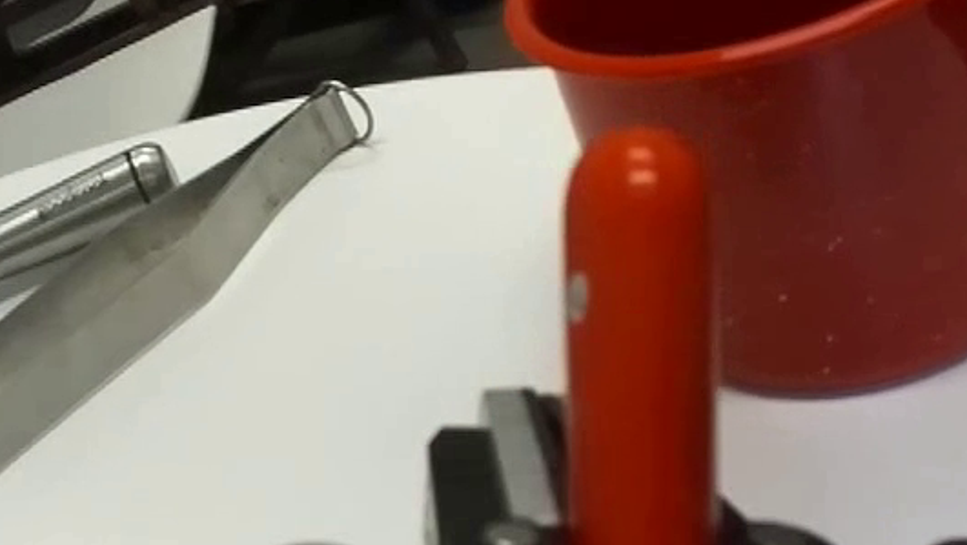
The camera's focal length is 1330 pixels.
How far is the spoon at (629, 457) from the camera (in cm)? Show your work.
Real span: about 1.3 cm
Edge pixels: (569, 459), (714, 456)
Span in the image = sqrt((714 - 569)^2 + (459 - 456)^2) = 145 px
Depth = focal length * real span / span in the image = 1330 * 1.3 / 145 = 11.9 cm
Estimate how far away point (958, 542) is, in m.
0.129
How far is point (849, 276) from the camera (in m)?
0.228
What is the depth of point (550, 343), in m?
0.300
